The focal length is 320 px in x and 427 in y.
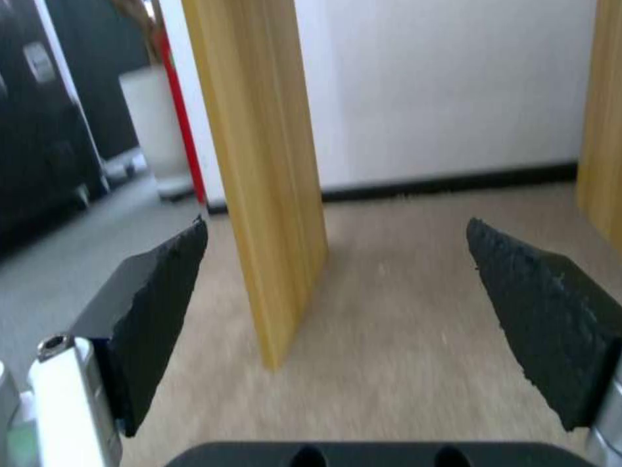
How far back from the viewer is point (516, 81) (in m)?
0.930

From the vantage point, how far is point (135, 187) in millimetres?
2189

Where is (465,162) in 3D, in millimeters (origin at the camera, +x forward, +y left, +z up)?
(1037, -506, 175)

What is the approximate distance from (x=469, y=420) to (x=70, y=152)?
6.972ft

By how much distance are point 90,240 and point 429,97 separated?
1.571m

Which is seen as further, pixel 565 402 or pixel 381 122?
pixel 381 122

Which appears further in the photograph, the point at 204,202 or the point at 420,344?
the point at 204,202

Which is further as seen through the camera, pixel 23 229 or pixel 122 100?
pixel 122 100

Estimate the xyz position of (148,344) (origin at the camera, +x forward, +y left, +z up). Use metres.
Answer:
(0.084, 0.043, -0.022)

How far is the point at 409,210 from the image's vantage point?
41.00 inches

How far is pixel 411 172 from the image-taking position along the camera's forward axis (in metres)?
1.099

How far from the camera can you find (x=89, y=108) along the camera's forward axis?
6.492 ft

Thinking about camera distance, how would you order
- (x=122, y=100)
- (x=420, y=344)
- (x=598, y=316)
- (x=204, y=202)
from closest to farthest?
(x=598, y=316)
(x=420, y=344)
(x=204, y=202)
(x=122, y=100)

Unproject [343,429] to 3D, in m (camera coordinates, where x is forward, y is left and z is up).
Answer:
(0.509, -0.053, -0.235)

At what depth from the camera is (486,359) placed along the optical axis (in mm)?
546

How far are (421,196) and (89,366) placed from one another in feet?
3.685

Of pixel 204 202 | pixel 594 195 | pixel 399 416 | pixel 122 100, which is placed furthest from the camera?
pixel 122 100

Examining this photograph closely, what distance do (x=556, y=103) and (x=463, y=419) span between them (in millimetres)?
821

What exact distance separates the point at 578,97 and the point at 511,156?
198 mm

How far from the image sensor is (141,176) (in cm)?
240.7

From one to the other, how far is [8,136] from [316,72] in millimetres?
1529

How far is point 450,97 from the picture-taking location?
39.23 inches

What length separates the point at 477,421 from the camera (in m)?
0.470
